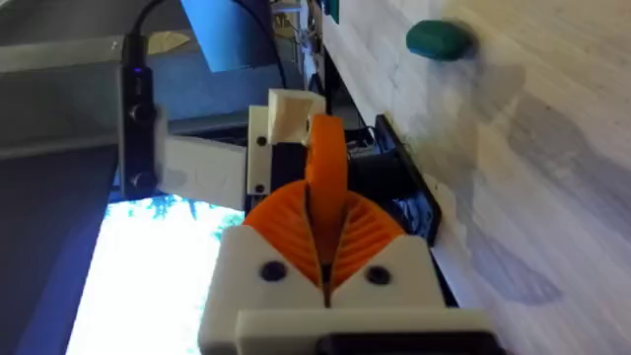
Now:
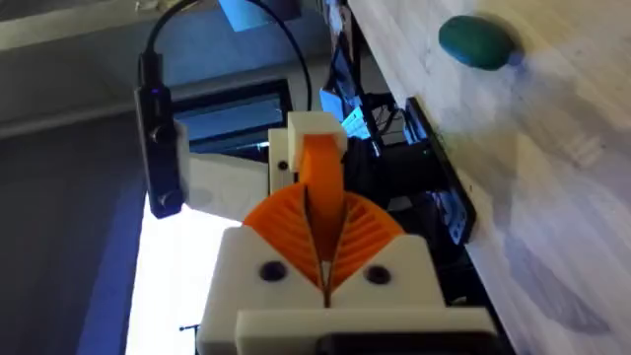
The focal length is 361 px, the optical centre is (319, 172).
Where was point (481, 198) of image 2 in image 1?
[445, 196]
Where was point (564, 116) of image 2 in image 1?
[515, 93]
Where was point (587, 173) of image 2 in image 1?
[536, 140]
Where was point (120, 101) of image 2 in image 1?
[84, 136]
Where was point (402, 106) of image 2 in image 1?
[372, 124]
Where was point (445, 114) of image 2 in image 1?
[411, 121]
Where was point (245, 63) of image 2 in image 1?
[219, 107]
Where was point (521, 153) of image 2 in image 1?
[480, 139]
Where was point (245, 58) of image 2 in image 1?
[219, 102]
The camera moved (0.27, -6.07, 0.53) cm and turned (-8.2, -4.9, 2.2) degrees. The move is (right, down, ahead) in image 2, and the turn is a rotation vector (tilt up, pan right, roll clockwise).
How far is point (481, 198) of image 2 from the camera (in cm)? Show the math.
Match in image 1: (445, 196)
Lens distortion: small
With the camera's turn undone = (445, 196) rotated by (8.2, 4.9, -2.2) degrees = (481, 139)
Disparity in y = 139 - 198 = -59 px
Pixels from centre = 139 - 172 = -33 px
Depth = (focal length * move down - pixels from centre * move ahead) / disparity = (361 * (-6.07) - (-33) * 0.53) / (-59) = (-2191.27 - (-17.49)) / (-59) = -2173.78 / (-59) = 36.8 cm
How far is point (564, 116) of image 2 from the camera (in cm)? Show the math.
Match in image 1: (515, 93)
Lens distortion: small
With the camera's turn undone = (515, 93) rotated by (8.2, 4.9, -2.2) degrees = (563, 22)
Disparity in y = 22 - 116 = -94 px
Pixels from centre = 22 - 172 = -150 px
Depth = (focal length * move down - pixels from centre * move ahead) / disparity = (361 * (-6.07) - (-150) * 0.53) / (-94) = (-2191.27 - (-79.5)) / (-94) = -2111.77 / (-94) = 22.5 cm
